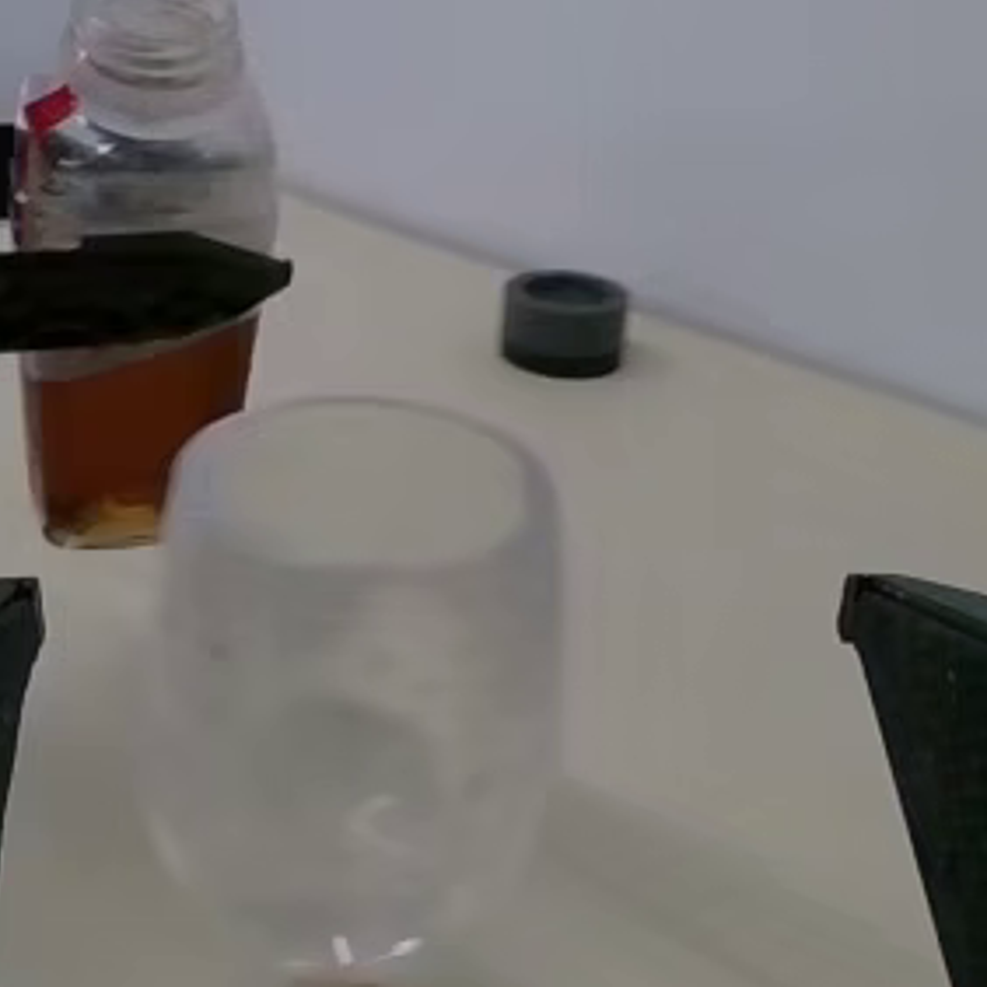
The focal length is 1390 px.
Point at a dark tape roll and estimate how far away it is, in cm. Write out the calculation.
Position in the image: (565, 320)
Opposite edges: (502, 323), (628, 323)
Size in pixels = 628 - 502 = 126 px
Physical size: about 6.2 cm
Depth = focal length * physical size / size in pixels = 1390 * 6.2 / 126 = 68.4 cm
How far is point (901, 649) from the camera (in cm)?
9.6
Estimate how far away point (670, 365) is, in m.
0.69
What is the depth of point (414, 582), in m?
0.21
